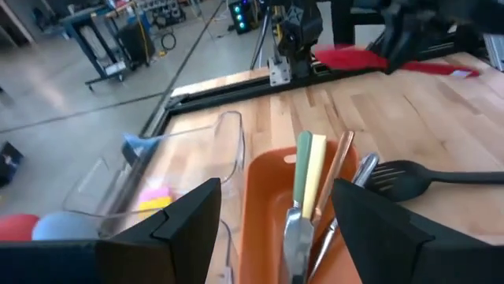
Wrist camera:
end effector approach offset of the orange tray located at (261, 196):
8 in.
